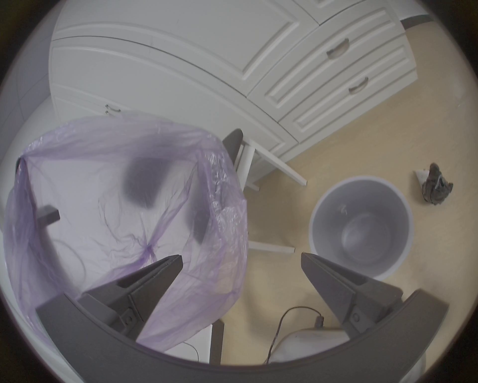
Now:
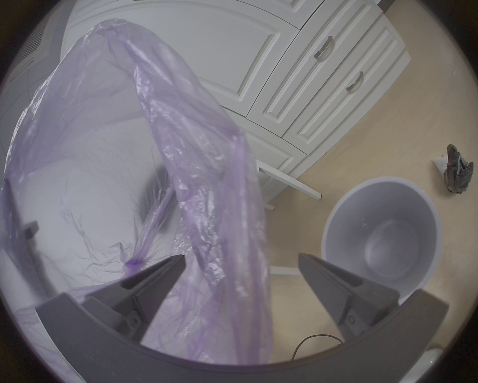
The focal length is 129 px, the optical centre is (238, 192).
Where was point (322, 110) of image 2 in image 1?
[321, 104]
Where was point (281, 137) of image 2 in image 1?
[278, 122]
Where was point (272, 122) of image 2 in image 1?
[271, 106]
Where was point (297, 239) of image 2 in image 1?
[279, 220]
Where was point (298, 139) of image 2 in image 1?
[293, 126]
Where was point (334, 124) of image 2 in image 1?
[330, 119]
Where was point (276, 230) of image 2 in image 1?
[260, 210]
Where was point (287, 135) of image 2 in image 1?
[284, 121]
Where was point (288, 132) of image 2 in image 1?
[285, 118]
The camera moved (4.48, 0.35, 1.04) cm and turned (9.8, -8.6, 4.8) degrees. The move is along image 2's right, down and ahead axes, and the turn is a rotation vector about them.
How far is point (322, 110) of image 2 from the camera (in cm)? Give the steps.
Match in image 1: (321, 104)
Lens distortion: too large to triangulate
Depth ≈ 42.4 cm
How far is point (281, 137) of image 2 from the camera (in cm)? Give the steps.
Match in image 1: (278, 122)
Lens distortion: too large to triangulate
Depth ≈ 54.9 cm
